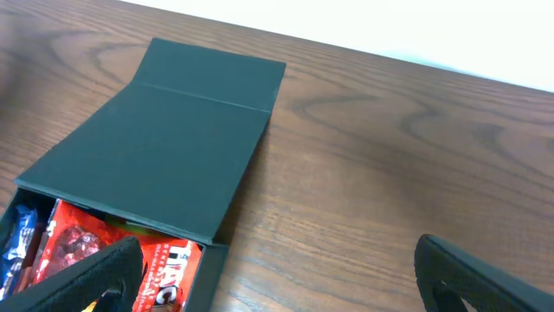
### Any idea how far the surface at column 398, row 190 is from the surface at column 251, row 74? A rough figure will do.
235 millimeters.

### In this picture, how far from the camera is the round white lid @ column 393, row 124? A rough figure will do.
Can't see any round white lid.

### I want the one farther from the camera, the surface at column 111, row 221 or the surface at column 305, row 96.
The surface at column 305, row 96.

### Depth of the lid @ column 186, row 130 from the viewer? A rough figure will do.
332 millimeters.

